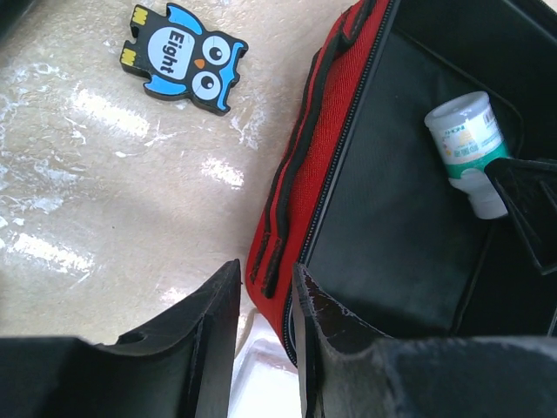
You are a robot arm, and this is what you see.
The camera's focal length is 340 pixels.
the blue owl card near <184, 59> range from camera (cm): 21
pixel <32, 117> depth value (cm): 20
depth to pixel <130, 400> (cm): 5
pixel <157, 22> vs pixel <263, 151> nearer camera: pixel <157, 22>
